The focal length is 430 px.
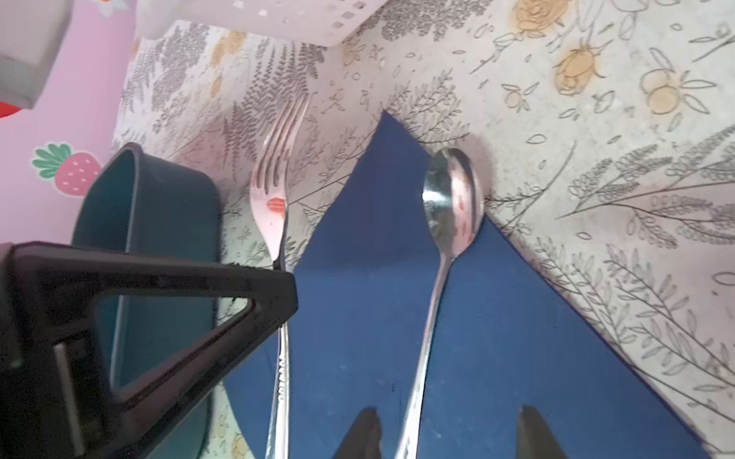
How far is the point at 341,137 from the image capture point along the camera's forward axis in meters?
0.280

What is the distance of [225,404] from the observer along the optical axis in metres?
0.335

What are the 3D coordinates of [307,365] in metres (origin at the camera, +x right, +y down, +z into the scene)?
(-0.031, 0.072, 0.264)

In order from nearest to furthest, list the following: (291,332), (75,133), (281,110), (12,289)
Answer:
(12,289) → (291,332) → (281,110) → (75,133)

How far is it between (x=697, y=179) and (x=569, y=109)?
56 millimetres

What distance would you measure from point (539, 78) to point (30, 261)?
17.7cm

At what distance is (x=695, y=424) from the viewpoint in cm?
11.8

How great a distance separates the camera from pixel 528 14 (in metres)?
0.182

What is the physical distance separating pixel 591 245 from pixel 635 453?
65 mm

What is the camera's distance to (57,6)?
126 millimetres

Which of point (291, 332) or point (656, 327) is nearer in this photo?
point (656, 327)

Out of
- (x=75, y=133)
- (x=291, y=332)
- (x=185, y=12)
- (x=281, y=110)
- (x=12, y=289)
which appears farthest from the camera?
(x=75, y=133)

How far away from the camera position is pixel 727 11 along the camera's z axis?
0.120 metres

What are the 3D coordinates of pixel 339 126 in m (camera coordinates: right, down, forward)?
(-0.016, -0.064, 0.283)

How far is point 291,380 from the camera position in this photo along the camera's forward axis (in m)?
0.273

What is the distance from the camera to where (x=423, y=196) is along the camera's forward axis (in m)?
0.196

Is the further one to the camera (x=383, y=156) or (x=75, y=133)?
(x=75, y=133)

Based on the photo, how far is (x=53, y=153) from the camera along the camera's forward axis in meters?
0.720

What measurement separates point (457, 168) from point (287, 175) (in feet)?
0.543

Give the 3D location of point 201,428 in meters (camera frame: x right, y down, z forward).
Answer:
(-0.110, 0.128, 0.340)

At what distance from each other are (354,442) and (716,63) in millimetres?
154

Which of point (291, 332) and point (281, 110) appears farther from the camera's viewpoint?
point (281, 110)

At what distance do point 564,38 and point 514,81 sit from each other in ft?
0.091
